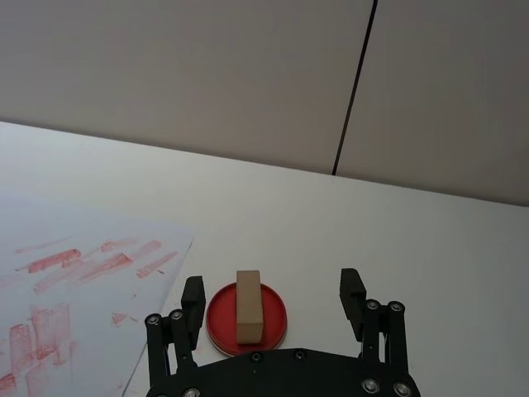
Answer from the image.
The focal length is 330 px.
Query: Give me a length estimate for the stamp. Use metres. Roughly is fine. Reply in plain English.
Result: Around 0.05 m long.
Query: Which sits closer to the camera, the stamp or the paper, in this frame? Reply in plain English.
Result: The stamp is nearer the lens.
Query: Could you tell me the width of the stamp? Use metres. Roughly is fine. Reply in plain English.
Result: Somewhere near 0.02 m.
